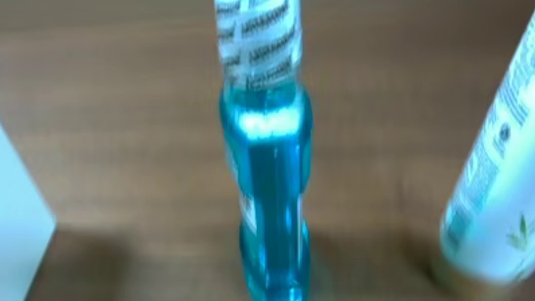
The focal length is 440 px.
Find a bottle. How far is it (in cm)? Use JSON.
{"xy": [265, 104], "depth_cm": 16.3}
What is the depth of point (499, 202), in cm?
19.7
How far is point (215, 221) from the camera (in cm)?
31.4
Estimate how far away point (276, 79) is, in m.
0.159
